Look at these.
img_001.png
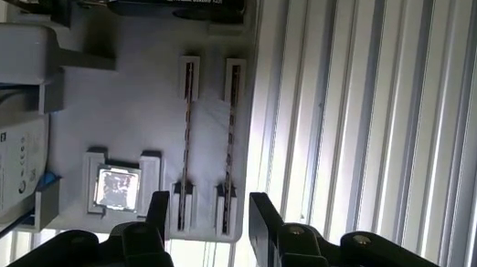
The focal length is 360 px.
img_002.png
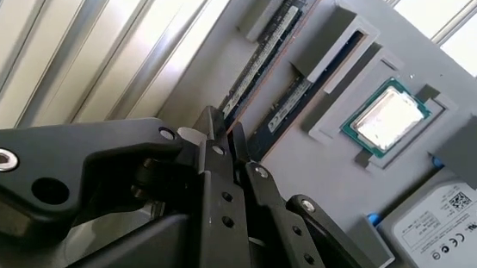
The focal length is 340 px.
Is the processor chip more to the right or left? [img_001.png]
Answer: left
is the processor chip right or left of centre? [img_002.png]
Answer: right
